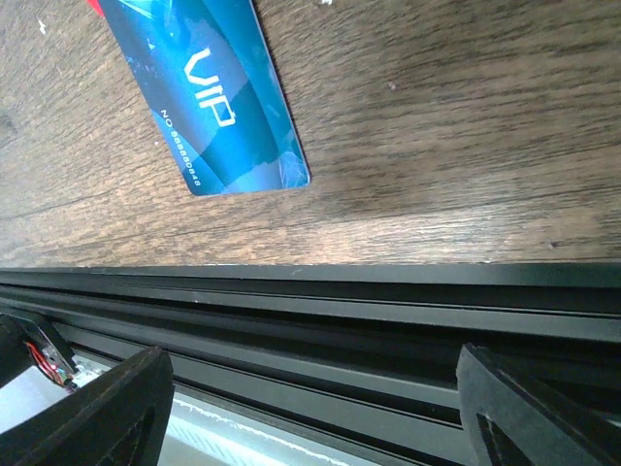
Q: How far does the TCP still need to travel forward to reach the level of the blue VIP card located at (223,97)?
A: 40 mm
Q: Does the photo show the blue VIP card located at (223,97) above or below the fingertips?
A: above
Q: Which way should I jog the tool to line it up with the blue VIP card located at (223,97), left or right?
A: left
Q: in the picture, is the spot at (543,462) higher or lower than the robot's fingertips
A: lower
